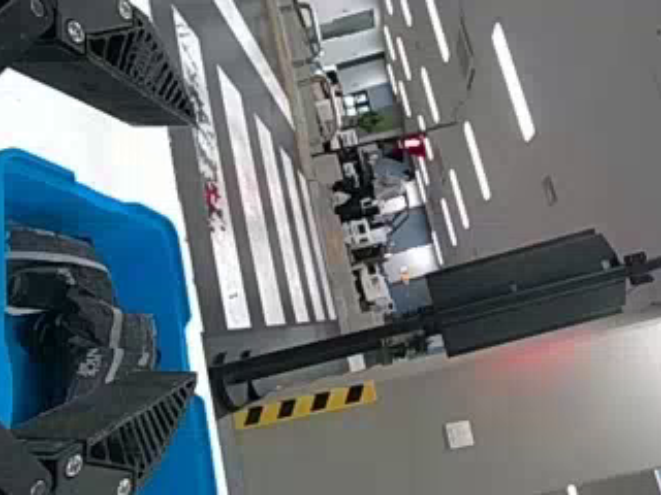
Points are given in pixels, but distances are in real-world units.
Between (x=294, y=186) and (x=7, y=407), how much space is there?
5812 millimetres

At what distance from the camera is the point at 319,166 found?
7780 millimetres

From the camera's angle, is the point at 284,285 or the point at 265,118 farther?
the point at 265,118

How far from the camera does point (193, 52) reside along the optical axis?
3214mm

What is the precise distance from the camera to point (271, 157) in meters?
4.947

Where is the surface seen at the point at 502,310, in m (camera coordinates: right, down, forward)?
(0.644, 0.235, 1.635)

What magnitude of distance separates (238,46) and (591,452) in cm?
469.1

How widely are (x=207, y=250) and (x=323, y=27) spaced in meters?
6.102

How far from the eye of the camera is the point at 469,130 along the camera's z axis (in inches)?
258.45

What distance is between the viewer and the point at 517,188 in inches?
203.64

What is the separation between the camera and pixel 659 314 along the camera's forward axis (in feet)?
7.701

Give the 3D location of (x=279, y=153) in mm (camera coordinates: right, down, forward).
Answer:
(-600, -1131, 5426)

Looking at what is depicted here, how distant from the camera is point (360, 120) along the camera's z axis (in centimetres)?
774.9

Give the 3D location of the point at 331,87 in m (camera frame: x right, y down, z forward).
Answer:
(0.026, -2.757, 7.695)

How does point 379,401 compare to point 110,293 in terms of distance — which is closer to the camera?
point 110,293

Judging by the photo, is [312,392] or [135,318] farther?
[312,392]

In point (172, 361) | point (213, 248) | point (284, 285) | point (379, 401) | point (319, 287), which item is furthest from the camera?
point (319, 287)

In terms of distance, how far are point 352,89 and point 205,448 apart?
25.979ft

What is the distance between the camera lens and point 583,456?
2.146m

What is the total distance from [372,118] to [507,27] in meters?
3.496

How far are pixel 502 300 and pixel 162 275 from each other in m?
1.397

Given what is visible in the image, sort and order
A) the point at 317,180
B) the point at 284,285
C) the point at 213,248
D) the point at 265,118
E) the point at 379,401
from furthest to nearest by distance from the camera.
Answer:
the point at 317,180
the point at 265,118
the point at 284,285
the point at 213,248
the point at 379,401

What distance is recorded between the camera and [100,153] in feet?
1.837
